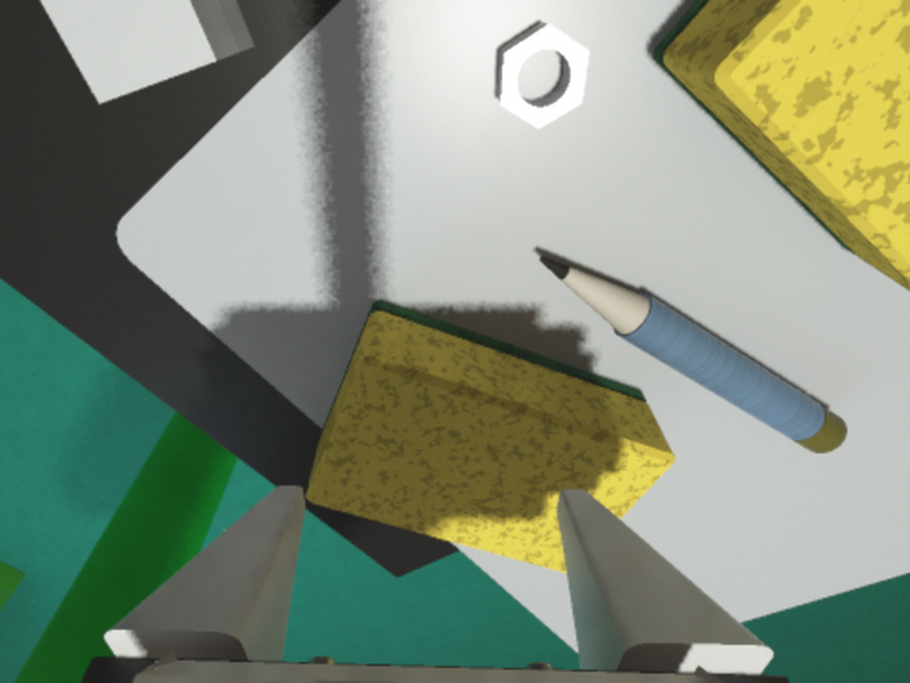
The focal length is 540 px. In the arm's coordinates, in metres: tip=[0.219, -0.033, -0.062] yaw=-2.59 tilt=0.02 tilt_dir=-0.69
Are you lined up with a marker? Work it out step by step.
Marker: at (708, 361)
Going straight down, the gripper lands at: (430, 426)
Gap right in the picture ≈ 0.085 m
Gap up in the picture ≈ 0.011 m
Picture right, in the arm's axes = (cos(yaw), sin(yaw)) = (cos(-2.59), sin(-2.59)) = (-0.852, -0.524)
Picture up, in the arm's axes = (-sin(yaw), cos(yaw)) = (0.524, -0.852)
Move = gap right × picture right + gap up × picture up = 0.085 × (-0.852, -0.524) + 0.011 × (0.524, -0.852) = (-0.067, -0.054) m
Goal = tip + move = (0.219, -0.033) + (-0.067, -0.054) = (0.152, -0.087) m
Distance to move = √((-0.067)² + (-0.054)²) = 0.086 m
Lined up (within 0.02 m)? 0.086 ≥ 0.02, so no
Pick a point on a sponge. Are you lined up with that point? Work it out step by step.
Sponge: at (478, 437)
Going straight down, the gripper lands at: (430, 426)
Gap right in the picture ≈ 0.015 m
Gap up in the picture ≈ -0.004 m
Picture right, in the arm's axes = (cos(yaw), sin(yaw)) = (cos(-2.59), sin(-2.59)) = (-0.852, -0.524)
Picture up, in the arm's axes = (-sin(yaw), cos(yaw)) = (0.524, -0.852)
Move = gap right × picture right + gap up × picture up = 0.015 × (-0.852, -0.524) + (-0.004) × (0.524, -0.852) = (-0.015, -0.004) m
Goal = tip + move = (0.219, -0.033) + (-0.015, -0.004) = (0.204, -0.037) m
Distance to move = √((-0.015)² + (-0.004)²) = 0.016 m
Lined up (within 0.02 m)? 0.016 < 0.02, so yes
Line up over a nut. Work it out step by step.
Nut: at (562, 92)
Going straight down, the gripper lands at: (430, 426)
Gap right in the picture ≈ 0.033 m
Gap up in the picture ≈ 0.086 m
Picture right, in the arm's axes = (cos(yaw), sin(yaw)) = (cos(-2.59), sin(-2.59)) = (-0.852, -0.524)
Picture up, in the arm's axes = (-sin(yaw), cos(yaw)) = (0.524, -0.852)
Move = gap right × picture right + gap up × picture up = 0.033 × (-0.852, -0.524) + 0.086 × (0.524, -0.852) = (0.017, -0.091) m
Goal = tip + move = (0.219, -0.033) + (0.017, -0.091) = (0.236, -0.124) m
Distance to move = √(0.017² + (-0.091)²) = 0.093 m
Lined up to begin with (within 0.02 m)? 0.093 ≥ 0.02, so no
